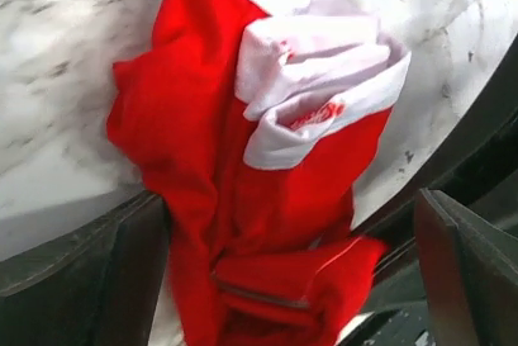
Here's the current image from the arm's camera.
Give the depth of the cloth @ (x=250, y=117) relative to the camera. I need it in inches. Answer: around 5.9 in
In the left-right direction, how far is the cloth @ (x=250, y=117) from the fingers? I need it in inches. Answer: left 0.5 in
